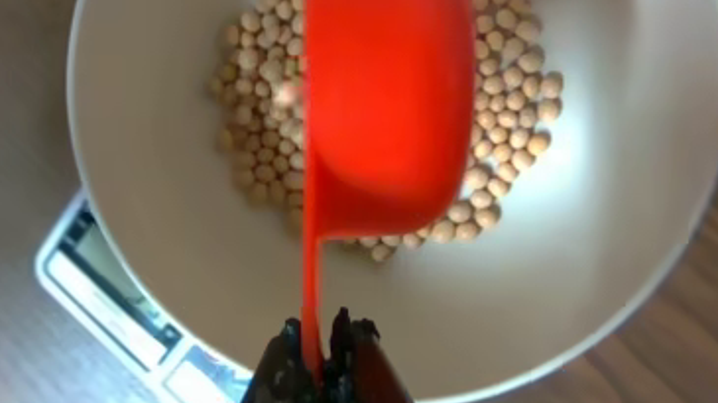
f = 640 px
Give the depth of the scale located at (105, 282) relative to the camera.
Answer: Roughly 26.5 cm.
distance from camera to the red scoop located at (388, 69)?
Answer: Roughly 8.9 cm.
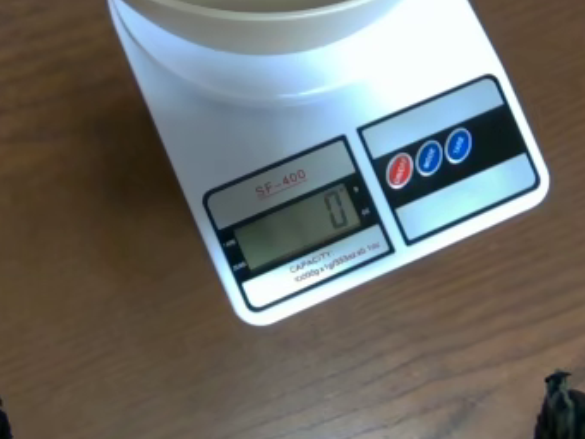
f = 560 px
Give the depth of the surface at (383, 247) relative to the camera.
Answer: Roughly 24.1 cm.
distance from camera to the surface at (110, 108)?
Answer: Roughly 26.1 cm.
